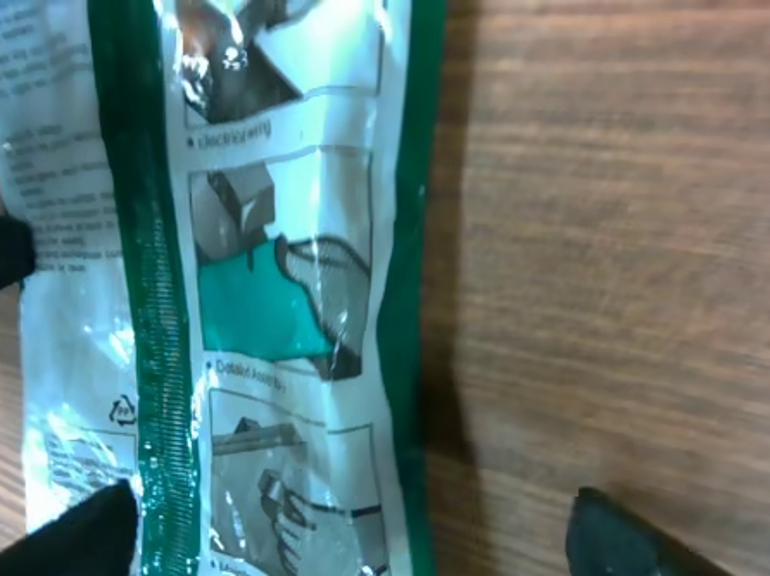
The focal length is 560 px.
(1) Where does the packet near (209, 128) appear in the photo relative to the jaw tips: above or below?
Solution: above
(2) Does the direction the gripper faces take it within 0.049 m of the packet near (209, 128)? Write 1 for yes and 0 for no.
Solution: 0
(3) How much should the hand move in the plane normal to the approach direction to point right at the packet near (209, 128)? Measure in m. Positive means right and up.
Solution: (-0.027, 0.059)
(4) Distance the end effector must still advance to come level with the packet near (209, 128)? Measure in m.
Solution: 0.036
